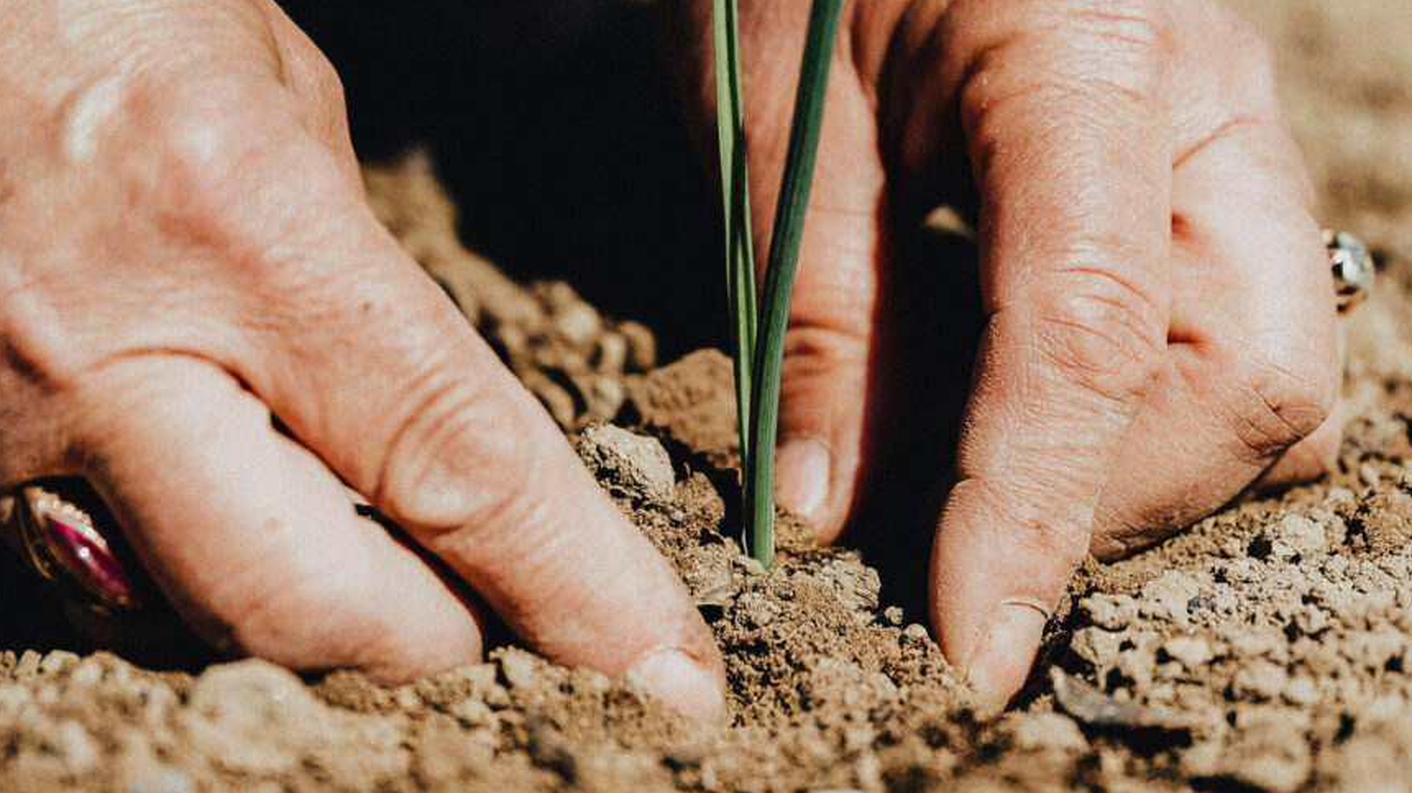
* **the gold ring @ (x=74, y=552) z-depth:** 187 mm
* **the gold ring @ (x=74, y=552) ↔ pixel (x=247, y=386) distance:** 30 mm
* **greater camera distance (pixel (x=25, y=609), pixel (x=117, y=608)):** Pixel (x=25, y=609)
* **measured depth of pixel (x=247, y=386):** 189 mm
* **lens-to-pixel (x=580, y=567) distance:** 192 mm
